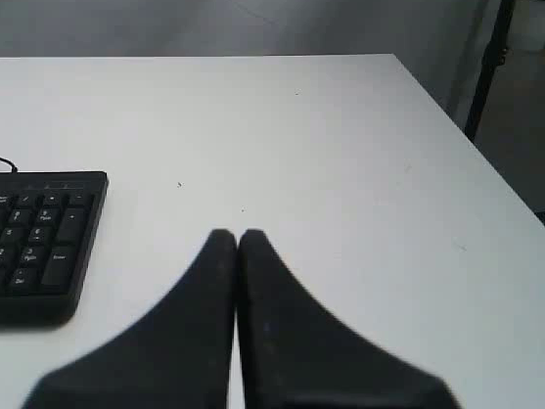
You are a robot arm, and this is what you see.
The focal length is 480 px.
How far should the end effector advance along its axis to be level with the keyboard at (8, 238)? roughly 0.20 meters
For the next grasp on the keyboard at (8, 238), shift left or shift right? left
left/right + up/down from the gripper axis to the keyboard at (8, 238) left: 0.16 meters; down: 0.10 meters
